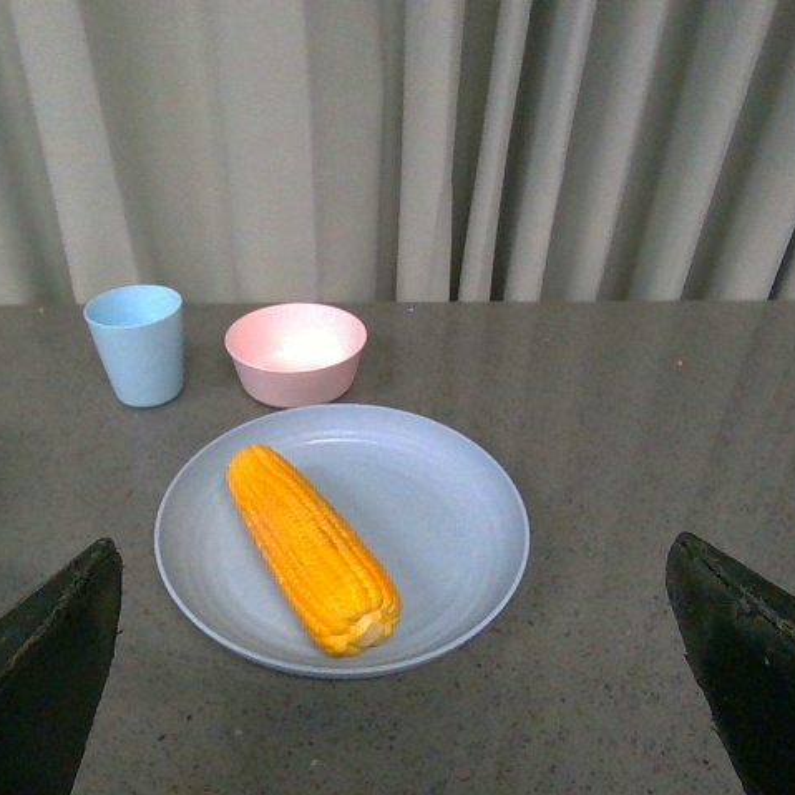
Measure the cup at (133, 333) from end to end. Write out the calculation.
True size ≈ 10.5 cm
Endpoints: (132, 286), (136, 407)
Apparent size = √((136 − 132)² + (407 − 286)²) = 121 px
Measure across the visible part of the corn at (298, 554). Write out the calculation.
True size ≈ 4.9 cm
Endpoints: (272, 571), (348, 524)
Apparent size = √((348 − 272)² + (571 − 524)²) = 89 px
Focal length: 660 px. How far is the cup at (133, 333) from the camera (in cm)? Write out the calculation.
Depth = focal length × true size / apparent size = 660 × 10.5 / 121 = 57.3 cm
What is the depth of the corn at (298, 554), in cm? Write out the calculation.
Depth = focal length × true size / apparent size = 660 × 4.9 / 89 = 36.3 cm
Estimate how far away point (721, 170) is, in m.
0.646
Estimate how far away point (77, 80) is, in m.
0.591
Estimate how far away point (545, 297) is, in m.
0.740
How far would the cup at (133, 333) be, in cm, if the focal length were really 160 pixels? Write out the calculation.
Depth = focal length × true size / apparent size = 160 × 10.5 / 121 = 13.9 cm
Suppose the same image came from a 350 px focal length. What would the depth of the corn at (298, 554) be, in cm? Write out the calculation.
Depth = focal length × true size / apparent size = 350 × 4.9 / 89 = 19.3 cm
